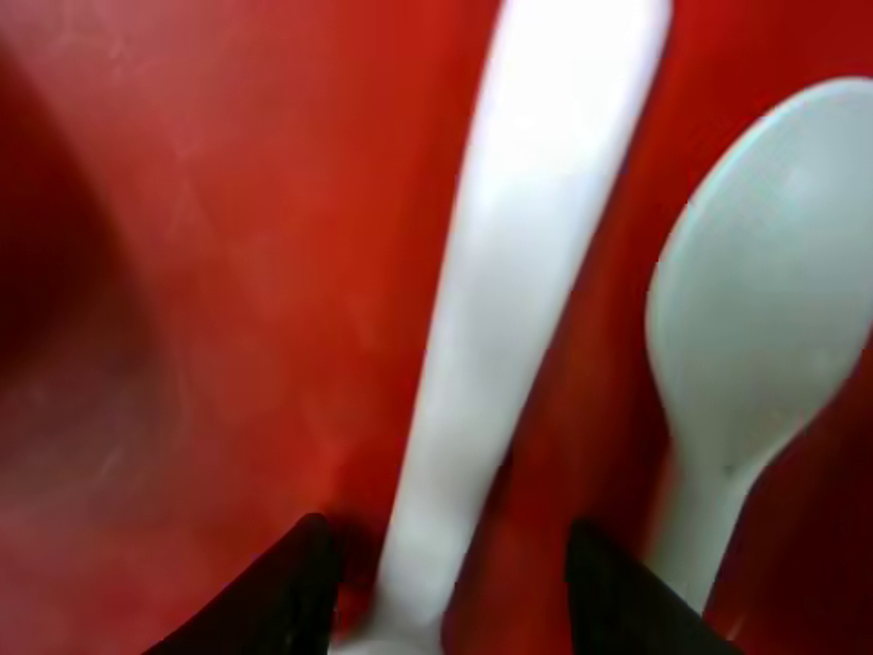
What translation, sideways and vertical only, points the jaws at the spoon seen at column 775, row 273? right 5.0 centimeters, up 4.1 centimeters
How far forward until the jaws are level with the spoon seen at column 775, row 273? 1.3 centimeters
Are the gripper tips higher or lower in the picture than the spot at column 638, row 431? lower
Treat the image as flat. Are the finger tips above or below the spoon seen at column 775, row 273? below
